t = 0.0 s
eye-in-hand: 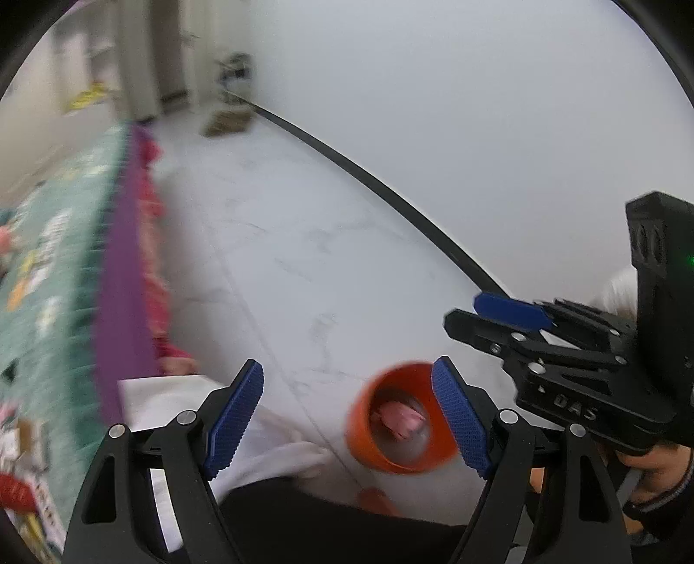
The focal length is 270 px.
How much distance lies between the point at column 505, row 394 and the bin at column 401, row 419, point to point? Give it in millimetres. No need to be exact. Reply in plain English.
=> From the point at column 505, row 394 to the bin at column 401, row 419 it is 427 millimeters.
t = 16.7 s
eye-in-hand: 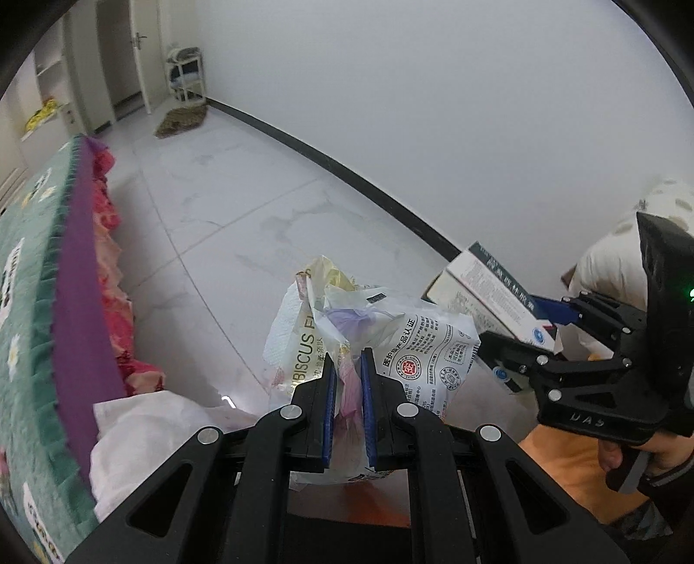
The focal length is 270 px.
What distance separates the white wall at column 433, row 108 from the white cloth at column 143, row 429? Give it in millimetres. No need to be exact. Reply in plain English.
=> A straight line from the white wall at column 433, row 108 to the white cloth at column 143, row 429 would be 1008 millimeters long.
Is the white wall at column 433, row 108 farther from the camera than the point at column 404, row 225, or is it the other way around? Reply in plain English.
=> Between the white wall at column 433, row 108 and the point at column 404, row 225, the object deeper in the scene is the point at column 404, row 225.
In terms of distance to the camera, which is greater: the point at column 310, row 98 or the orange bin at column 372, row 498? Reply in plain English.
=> Between the point at column 310, row 98 and the orange bin at column 372, row 498, the object deeper in the scene is the point at column 310, row 98.
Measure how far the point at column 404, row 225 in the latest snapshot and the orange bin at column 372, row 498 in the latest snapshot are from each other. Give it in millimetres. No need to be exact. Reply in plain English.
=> Taking depth into account, the point at column 404, row 225 in the latest snapshot and the orange bin at column 372, row 498 in the latest snapshot are 955 millimeters apart.
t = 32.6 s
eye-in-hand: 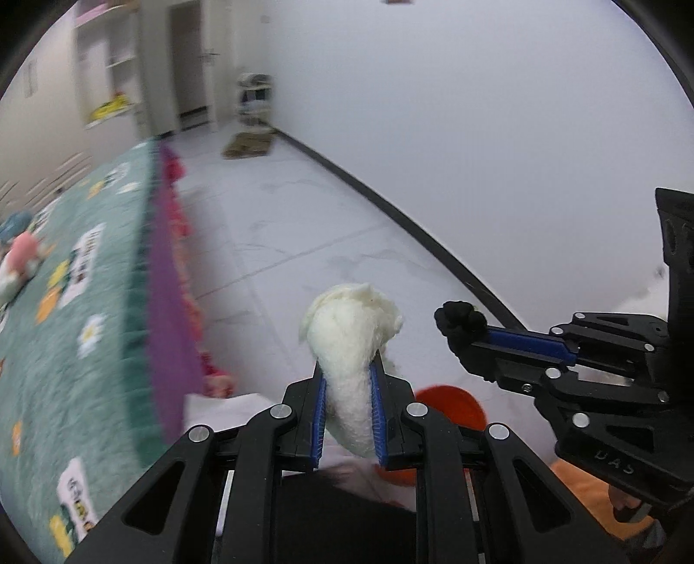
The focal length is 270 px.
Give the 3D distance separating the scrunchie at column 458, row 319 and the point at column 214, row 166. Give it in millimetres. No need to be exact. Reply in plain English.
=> The Euclidean distance from the scrunchie at column 458, row 319 to the point at column 214, row 166 measures 2169 millimeters.
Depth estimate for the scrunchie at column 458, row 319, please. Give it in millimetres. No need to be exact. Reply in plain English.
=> From where the picture was taken, the scrunchie at column 458, row 319 is about 108 millimeters away.
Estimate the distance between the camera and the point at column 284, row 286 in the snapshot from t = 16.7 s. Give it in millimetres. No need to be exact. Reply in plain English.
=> From where the picture was taken, the point at column 284, row 286 in the snapshot from t = 16.7 s is about 841 millimeters away.
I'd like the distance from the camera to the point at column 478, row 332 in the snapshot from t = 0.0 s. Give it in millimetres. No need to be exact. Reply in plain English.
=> From the lens, the point at column 478, row 332 in the snapshot from t = 0.0 s is about 137 millimeters away.
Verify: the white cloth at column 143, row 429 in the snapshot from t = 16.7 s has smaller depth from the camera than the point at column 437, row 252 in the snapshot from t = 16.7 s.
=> Yes.
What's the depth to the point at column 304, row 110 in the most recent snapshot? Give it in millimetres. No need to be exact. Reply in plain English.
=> In camera coordinates, the point at column 304, row 110 in the most recent snapshot has a depth of 1542 millimeters.
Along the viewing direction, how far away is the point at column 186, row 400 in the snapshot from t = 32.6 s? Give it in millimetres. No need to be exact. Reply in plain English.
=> Looking through the camera, the point at column 186, row 400 in the snapshot from t = 32.6 s is about 318 millimeters away.
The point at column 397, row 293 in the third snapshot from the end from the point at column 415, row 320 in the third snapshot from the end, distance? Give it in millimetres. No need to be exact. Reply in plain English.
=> A straight line from the point at column 397, row 293 in the third snapshot from the end to the point at column 415, row 320 in the third snapshot from the end would be 115 millimeters long.
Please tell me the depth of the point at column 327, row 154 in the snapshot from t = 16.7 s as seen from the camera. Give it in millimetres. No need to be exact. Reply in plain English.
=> From where the picture was taken, the point at column 327, row 154 in the snapshot from t = 16.7 s is about 1130 millimeters away.
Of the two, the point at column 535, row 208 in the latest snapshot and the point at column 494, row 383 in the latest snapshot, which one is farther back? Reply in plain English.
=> Of the two, the point at column 535, row 208 in the latest snapshot and the point at column 494, row 383 in the latest snapshot, the farther is the point at column 494, row 383 in the latest snapshot.
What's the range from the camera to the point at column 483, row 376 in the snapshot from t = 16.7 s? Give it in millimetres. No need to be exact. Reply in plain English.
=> The point at column 483, row 376 in the snapshot from t = 16.7 s appears at a camera distance of 777 millimeters.
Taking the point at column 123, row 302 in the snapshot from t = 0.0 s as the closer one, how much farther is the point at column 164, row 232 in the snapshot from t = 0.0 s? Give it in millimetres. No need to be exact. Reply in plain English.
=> The point at column 164, row 232 in the snapshot from t = 0.0 s sits deeper in the scene than the point at column 123, row 302 in the snapshot from t = 0.0 s, by 673 millimeters.
